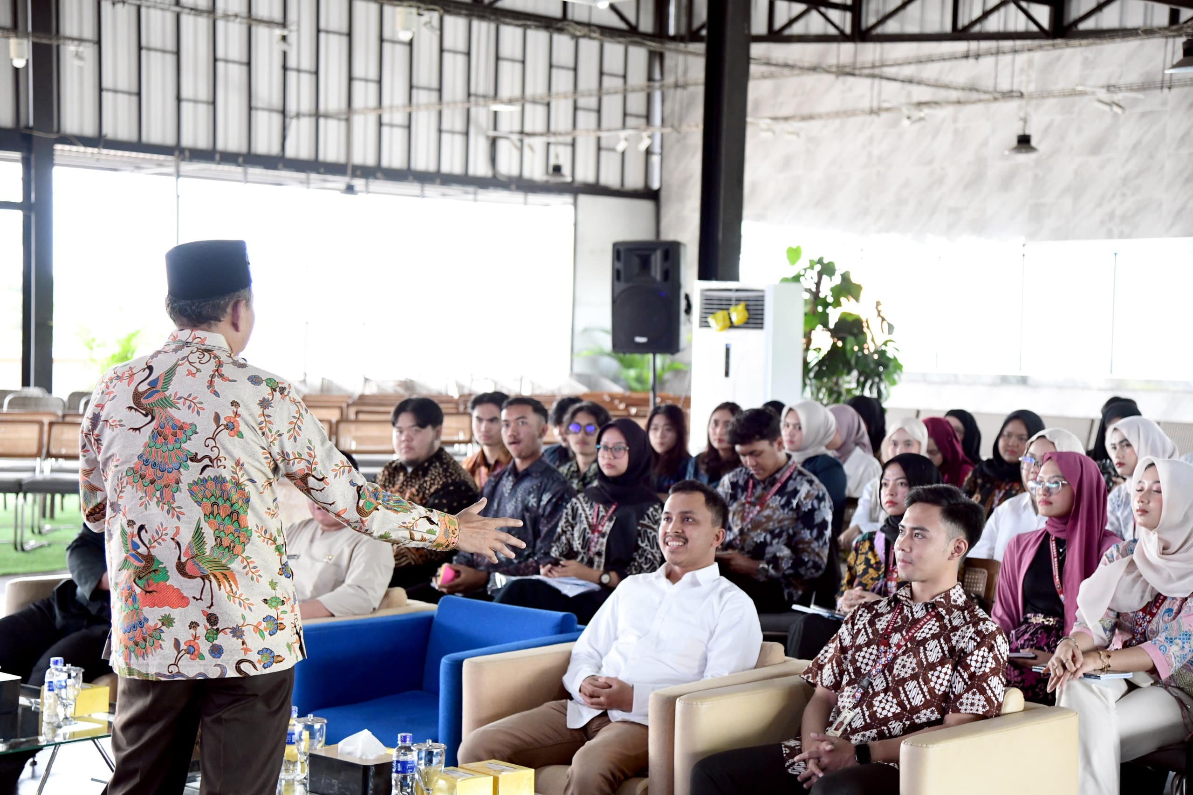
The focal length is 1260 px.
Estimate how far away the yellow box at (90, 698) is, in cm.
375.2
